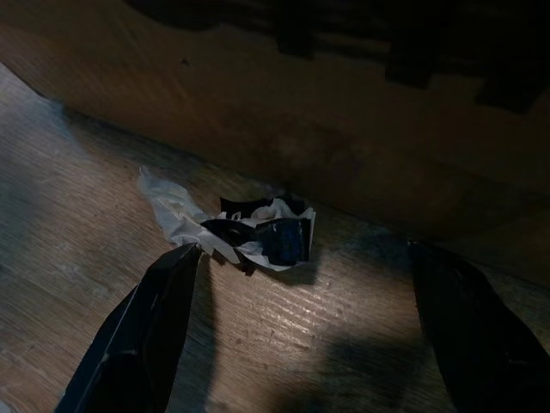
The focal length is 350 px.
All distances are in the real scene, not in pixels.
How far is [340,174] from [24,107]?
0.147 meters

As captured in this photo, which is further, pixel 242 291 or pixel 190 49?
pixel 242 291

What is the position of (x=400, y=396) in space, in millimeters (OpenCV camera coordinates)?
(33, 52, 93)

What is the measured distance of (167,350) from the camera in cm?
7.9

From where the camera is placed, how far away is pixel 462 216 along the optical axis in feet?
0.271

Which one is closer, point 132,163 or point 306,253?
point 306,253

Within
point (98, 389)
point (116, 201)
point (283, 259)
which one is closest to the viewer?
point (98, 389)

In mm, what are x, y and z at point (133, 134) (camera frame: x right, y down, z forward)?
(-54, -26, 132)

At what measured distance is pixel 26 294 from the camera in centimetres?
11.8

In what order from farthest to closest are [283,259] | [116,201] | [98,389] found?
[116,201] → [283,259] → [98,389]

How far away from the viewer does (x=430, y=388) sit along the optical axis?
9.3cm

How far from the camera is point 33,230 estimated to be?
0.417 ft

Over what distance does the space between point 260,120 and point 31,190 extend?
10.6cm

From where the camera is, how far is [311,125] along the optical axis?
0.074m

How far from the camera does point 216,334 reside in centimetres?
10.6

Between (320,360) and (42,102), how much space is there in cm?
15.5

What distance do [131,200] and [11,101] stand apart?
0.277 ft

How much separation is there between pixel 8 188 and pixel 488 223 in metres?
0.164

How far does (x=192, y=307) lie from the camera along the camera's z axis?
0.110 m

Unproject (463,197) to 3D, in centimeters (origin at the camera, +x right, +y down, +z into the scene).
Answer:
(4.2, -0.1, 7.8)

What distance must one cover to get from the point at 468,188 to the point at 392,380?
57mm

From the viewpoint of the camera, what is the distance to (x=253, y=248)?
90 millimetres
